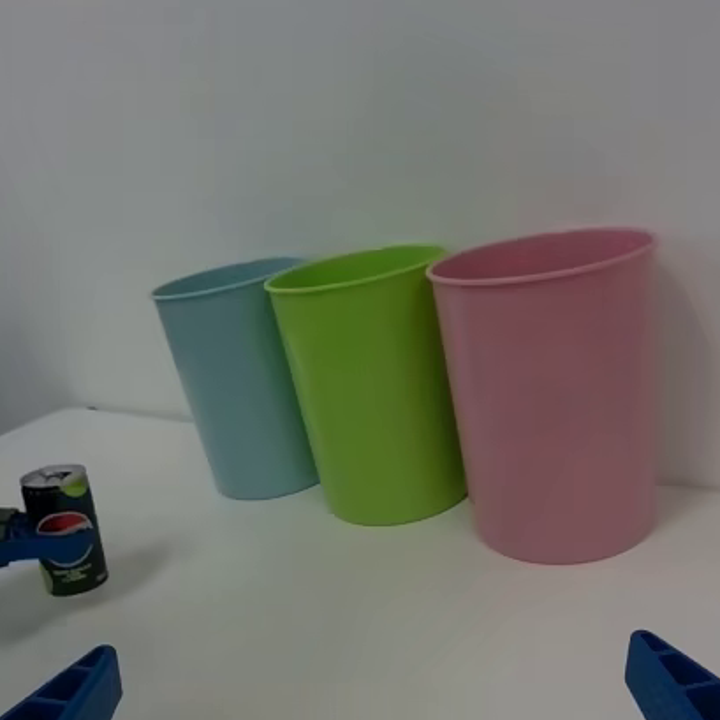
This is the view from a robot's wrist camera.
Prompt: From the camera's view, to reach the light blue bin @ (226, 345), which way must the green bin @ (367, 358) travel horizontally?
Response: Left.

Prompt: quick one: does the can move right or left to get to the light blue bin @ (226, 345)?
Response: Right.

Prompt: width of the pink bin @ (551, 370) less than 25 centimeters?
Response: Yes.

